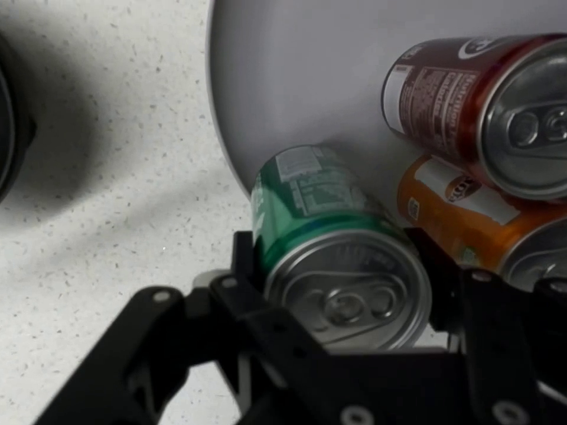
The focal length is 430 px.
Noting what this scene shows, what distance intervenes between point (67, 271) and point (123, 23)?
0.153 m

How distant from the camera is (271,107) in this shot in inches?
9.51

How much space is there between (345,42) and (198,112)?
89 millimetres

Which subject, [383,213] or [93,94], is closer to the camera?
[383,213]

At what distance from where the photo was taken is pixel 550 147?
15.7 centimetres

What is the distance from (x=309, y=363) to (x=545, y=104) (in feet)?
0.415

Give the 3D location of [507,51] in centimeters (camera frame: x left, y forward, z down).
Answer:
(-7.7, 15.5, -5.6)

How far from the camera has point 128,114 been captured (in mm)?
237

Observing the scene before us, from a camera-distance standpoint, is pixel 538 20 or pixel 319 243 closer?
pixel 319 243

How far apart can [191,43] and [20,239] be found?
0.157m

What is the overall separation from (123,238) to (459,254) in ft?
0.616

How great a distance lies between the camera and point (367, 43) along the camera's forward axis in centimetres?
23.8

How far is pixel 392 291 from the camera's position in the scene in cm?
14.1

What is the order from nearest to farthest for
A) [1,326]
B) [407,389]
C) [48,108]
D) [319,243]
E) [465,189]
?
1. [407,389]
2. [319,243]
3. [465,189]
4. [48,108]
5. [1,326]

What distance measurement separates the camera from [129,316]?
4.14 inches

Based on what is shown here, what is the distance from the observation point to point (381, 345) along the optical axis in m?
0.148

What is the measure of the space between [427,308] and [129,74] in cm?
18.9

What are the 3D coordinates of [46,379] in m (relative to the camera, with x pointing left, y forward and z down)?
(0.165, 0.289, 0.116)

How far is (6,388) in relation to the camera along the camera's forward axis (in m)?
0.287

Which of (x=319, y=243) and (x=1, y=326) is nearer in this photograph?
(x=319, y=243)

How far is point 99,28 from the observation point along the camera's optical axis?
220 mm

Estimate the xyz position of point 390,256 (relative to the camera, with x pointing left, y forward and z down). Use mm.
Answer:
(-33, 137, 14)

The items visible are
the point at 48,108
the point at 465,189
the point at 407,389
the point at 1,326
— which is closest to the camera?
the point at 407,389
